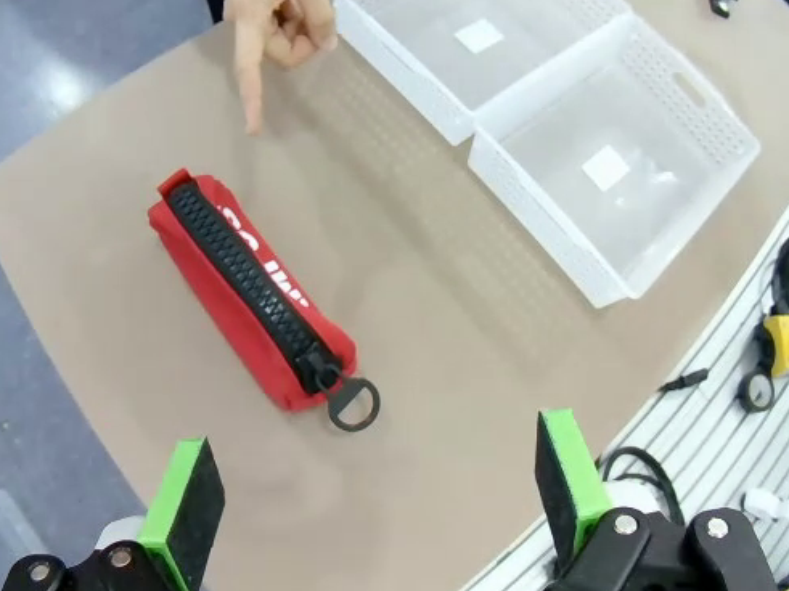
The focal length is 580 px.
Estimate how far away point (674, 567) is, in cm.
7.5
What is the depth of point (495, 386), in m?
0.492
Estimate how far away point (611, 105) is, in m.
0.595
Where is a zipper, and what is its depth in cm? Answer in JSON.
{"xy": [307, 354], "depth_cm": 40.4}
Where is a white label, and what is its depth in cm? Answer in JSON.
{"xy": [479, 36], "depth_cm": 61.8}
